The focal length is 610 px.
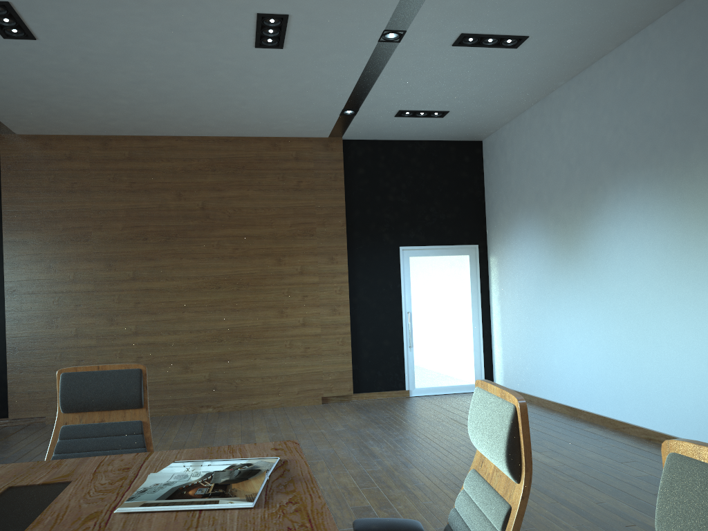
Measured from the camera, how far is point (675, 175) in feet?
17.0

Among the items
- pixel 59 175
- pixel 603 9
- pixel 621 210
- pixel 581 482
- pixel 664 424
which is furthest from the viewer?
pixel 59 175

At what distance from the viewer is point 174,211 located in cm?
817

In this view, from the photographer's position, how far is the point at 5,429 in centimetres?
755

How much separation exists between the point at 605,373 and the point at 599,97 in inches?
110

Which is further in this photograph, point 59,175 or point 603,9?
point 59,175

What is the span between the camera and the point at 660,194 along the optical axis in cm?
536

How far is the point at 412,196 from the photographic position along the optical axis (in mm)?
8887

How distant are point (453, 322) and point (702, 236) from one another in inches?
173

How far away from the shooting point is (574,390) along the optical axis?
686 cm

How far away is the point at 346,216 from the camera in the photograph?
8697 millimetres

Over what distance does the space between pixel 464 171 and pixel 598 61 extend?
3027mm

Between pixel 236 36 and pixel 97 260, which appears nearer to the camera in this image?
pixel 236 36

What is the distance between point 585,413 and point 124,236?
6.05 metres

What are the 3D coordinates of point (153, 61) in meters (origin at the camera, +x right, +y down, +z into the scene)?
(-1.88, -2.18, 5.74)

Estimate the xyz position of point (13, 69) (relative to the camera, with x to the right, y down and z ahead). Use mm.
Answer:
(-3220, -2121, 5791)

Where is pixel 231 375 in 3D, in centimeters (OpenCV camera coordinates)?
(-165, 110, 825)

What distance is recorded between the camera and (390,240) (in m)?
8.81

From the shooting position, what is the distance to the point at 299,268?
846 centimetres

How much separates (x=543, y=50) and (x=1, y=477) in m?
5.67

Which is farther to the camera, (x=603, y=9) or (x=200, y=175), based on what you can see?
(x=200, y=175)

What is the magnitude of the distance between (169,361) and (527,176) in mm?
5231

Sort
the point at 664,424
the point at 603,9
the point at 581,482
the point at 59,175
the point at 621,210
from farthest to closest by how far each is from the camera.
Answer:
1. the point at 59,175
2. the point at 621,210
3. the point at 664,424
4. the point at 603,9
5. the point at 581,482
